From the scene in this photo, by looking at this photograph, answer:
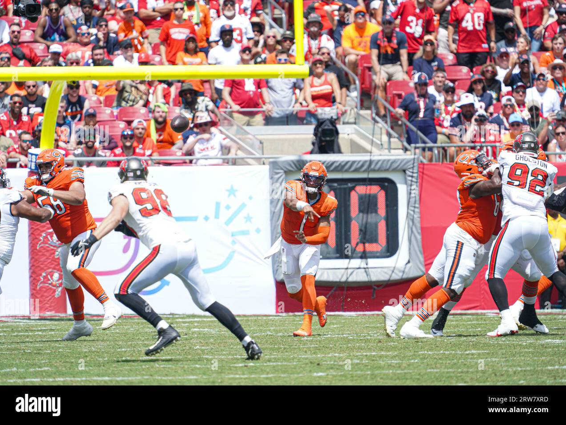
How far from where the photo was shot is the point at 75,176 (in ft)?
26.0

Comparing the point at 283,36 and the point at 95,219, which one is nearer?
the point at 95,219

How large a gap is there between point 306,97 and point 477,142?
8.25ft

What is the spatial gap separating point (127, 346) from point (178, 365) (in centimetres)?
132

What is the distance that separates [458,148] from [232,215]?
3.20 metres

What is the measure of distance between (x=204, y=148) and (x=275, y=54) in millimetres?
2144

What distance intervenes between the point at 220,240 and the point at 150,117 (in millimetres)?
2604

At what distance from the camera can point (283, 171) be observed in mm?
10719

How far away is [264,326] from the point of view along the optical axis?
348 inches

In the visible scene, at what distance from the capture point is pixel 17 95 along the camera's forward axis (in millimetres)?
11940

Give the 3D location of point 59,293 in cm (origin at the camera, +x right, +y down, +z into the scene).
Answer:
(-273, 98, 1036)

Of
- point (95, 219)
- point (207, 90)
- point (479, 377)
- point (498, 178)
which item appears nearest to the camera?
point (479, 377)

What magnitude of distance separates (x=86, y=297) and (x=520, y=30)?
8944mm

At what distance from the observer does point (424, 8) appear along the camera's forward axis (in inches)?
555

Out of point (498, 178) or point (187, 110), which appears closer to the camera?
point (498, 178)

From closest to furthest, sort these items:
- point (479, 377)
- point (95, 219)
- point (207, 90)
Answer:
point (479, 377) → point (95, 219) → point (207, 90)

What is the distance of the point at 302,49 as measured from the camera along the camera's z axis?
798cm

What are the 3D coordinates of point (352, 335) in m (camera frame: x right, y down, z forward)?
(0.64, 1.12, 7.75)

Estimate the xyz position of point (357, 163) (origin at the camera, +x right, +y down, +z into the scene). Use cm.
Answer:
(95, -62, 1077)

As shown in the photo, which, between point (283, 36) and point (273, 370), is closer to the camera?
point (273, 370)

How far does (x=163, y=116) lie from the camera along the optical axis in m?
11.7

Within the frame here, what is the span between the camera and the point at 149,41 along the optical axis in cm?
1405

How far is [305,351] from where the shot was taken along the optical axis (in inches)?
260
